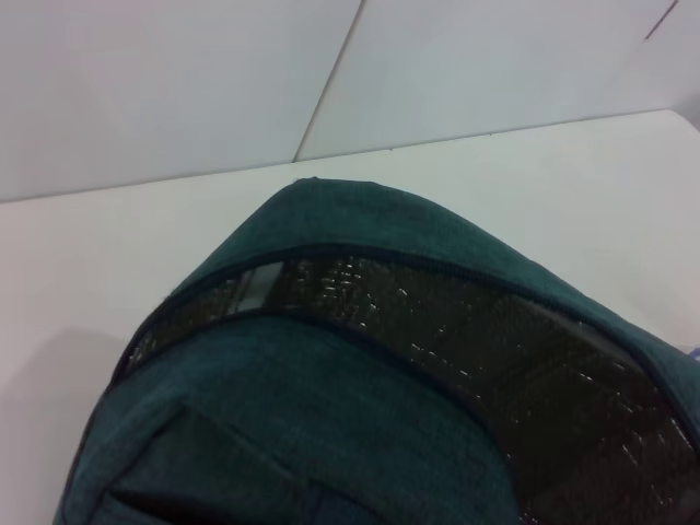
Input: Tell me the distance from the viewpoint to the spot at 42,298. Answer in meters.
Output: Around 0.353 m.
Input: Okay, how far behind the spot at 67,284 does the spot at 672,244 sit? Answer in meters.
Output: Around 0.282 m.
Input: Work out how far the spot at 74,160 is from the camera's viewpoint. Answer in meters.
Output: Around 0.385 m.
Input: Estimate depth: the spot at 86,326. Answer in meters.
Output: Around 0.352 m.
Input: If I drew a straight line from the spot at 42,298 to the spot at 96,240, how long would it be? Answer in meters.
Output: Around 0.051 m.
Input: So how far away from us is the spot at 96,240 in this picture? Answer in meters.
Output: Around 0.389 m.
